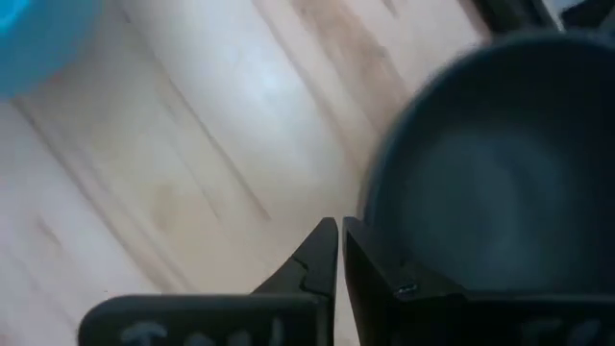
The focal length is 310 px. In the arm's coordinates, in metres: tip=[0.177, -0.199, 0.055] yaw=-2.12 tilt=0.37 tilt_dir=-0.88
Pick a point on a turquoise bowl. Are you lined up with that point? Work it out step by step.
Turquoise bowl: pixel (45, 25)
Where the gripper would land: (311, 205)
Offset right in the picture ≈ -0.138 m
Offset up in the picture ≈ 0.093 m
Picture right, in the arm's axes = (cos(yaw), sin(yaw)) = (cos(-2.12), sin(-2.12)) = (-0.522, -0.853)
Picture up, in the arm's axes = (-sin(yaw), cos(yaw)) = (0.853, -0.522)
Move = offset right × picture right + offset up × picture up = -0.138 × (-0.522, -0.853) + 0.093 × (0.853, -0.522) = (0.151, 0.069) m
Goal = tip + move = (0.177, -0.199) + (0.151, 0.069) = (0.328, -0.130) m
Length of the move = √(0.151² + 0.069²) = 0.166 m
Lined up (within 0.02 m)? 0.166 ≥ 0.02, so no
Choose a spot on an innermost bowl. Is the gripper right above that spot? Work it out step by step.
Innermost bowl: pixel (490, 197)
Where the gripper would land: (311, 205)
Offset right in the picture ≈ 0.094 m
Offset up in the picture ≈ 0.006 m
Picture right, in the arm's axes = (cos(yaw), sin(yaw)) = (cos(-2.12), sin(-2.12)) = (-0.522, -0.853)
Picture up, in the arm's axes = (-sin(yaw), cos(yaw)) = (0.853, -0.522)
Move = offset right × picture right + offset up × picture up = 0.094 × (-0.522, -0.853) + 0.006 × (0.853, -0.522) = (-0.044, -0.083) m
Goal = tip + move = (0.177, -0.199) + (-0.044, -0.083) = (0.133, -0.282) m
Length of the move = √((-0.044)² + (-0.083)²) = 0.094 m
Lined up (within 0.02 m)? 0.094 ≥ 0.02, so no
